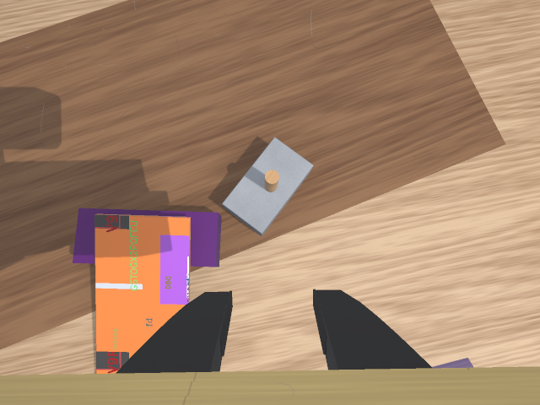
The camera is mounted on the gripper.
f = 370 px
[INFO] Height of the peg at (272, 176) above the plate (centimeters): 2.7
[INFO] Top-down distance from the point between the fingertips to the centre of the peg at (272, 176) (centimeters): 6.3
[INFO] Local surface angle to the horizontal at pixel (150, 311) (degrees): 15
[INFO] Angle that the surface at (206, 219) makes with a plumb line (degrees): 90
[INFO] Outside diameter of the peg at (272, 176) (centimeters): 0.9
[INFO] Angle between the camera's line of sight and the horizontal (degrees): 80
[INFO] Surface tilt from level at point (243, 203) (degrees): 0
